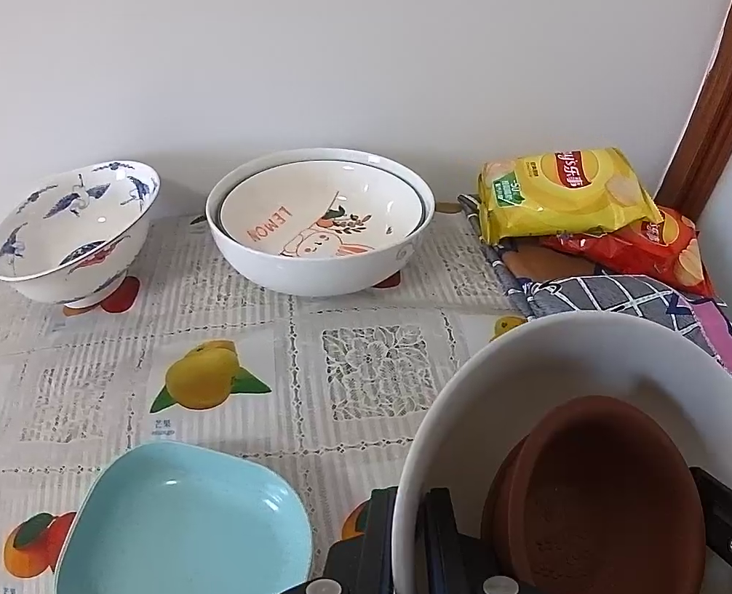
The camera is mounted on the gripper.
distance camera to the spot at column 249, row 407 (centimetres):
29.8
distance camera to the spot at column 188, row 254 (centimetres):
42.4
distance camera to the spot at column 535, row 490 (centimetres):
10.6
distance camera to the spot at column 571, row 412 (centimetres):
10.0
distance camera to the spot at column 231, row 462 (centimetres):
22.6
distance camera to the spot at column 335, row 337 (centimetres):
34.2
